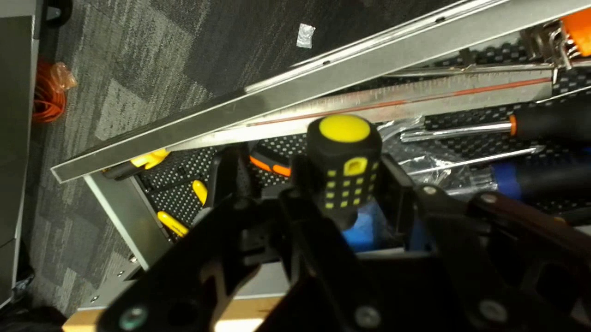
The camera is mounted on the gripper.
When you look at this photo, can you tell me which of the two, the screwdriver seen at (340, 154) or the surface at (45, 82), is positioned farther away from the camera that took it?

The surface at (45, 82)

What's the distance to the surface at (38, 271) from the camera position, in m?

~1.966 m

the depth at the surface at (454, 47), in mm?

~188 mm

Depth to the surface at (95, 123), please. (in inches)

~52.8 in

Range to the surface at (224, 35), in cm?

~103.7 cm

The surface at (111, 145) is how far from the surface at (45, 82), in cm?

~126.5 cm

